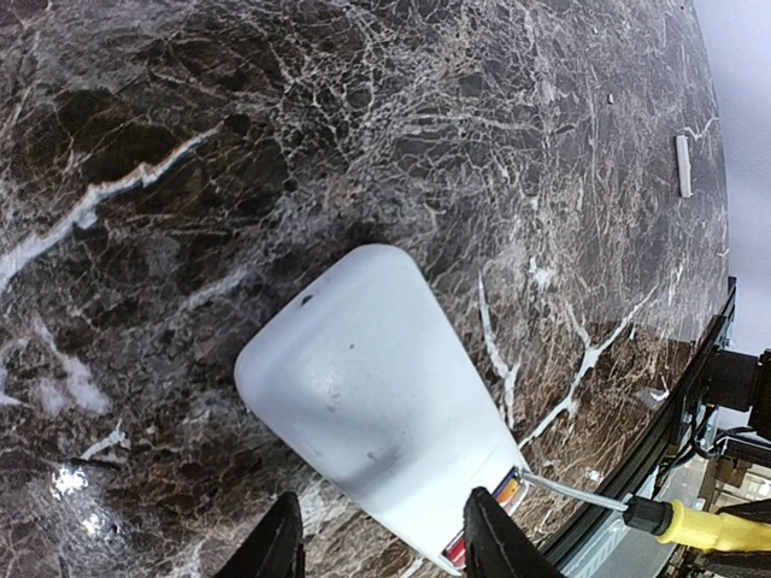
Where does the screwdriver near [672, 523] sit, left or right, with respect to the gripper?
right

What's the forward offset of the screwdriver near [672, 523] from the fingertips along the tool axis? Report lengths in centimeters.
0.5 cm

